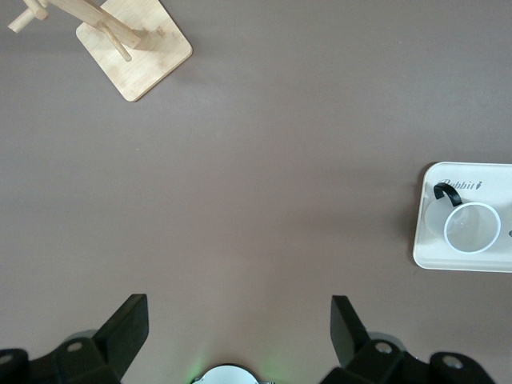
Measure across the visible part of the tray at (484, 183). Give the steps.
Real size: about 22.1 cm
Edges: (462, 270), (465, 163)
Size in the image = sqrt((465 - 462)^2 + (270 - 163)^2) = 107 px
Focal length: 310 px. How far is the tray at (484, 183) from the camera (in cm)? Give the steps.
Depth = focal length * real size / size in the image = 310 * 22.1 / 107 = 64.0 cm
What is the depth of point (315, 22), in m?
0.56
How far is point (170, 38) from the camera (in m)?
0.57
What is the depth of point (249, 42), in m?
0.57
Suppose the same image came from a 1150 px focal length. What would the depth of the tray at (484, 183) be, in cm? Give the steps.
Depth = focal length * real size / size in the image = 1150 * 22.1 / 107 = 237.5 cm
